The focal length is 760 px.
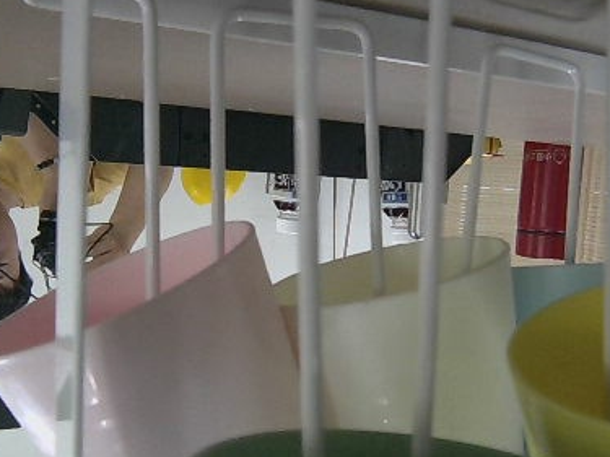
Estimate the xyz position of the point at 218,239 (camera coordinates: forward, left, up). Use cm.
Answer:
(19.5, 2.2, -0.3)

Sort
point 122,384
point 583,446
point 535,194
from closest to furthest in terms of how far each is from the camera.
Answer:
point 583,446 < point 122,384 < point 535,194

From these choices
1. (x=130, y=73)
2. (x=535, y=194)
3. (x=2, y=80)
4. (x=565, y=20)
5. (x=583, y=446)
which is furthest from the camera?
(x=535, y=194)

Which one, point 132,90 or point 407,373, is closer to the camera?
point 407,373

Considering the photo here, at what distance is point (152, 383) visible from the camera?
161mm

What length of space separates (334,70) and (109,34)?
108mm

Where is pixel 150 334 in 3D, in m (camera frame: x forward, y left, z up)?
(0.159, 0.033, -0.022)

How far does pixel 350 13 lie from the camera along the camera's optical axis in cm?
23.2

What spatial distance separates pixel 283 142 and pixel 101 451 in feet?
1.516

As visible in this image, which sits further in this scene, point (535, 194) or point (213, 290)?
point (535, 194)

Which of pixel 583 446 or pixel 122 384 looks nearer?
pixel 583 446

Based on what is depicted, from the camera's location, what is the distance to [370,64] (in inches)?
8.18

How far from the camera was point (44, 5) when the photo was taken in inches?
7.52

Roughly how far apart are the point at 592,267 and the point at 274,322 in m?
0.116

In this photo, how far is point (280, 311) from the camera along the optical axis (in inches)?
7.73

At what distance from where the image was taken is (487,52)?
229 mm

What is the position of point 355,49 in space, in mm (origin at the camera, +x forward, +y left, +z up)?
(233, -15, 54)

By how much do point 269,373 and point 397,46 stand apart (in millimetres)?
116

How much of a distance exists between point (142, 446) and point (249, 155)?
448 millimetres

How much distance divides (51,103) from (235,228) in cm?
38.2

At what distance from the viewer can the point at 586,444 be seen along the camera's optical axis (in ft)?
0.415

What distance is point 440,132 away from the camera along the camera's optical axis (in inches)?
4.73

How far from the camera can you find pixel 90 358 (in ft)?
0.513
